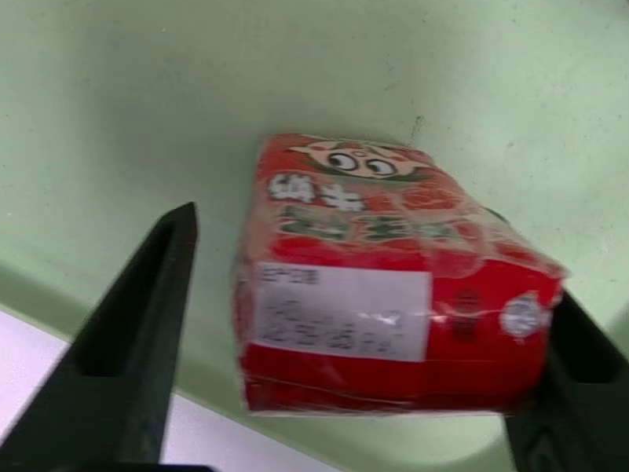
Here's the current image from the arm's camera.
For this image, determine the depth of the point at 449,86. Use millimeters. Digits only.
152
For this image, determine the depth of the red carton located at 386,287. Use millimeters. Digits only.
72
For this image, determine the depth of the point at 518,387. Use millimeters. Digits only.
79
For this image, determine the depth of the point at 156,290. Use millimeters. Digits only.
92
For this image, determine the depth of the point at 538,61. Use millimeters. Digits only.
152
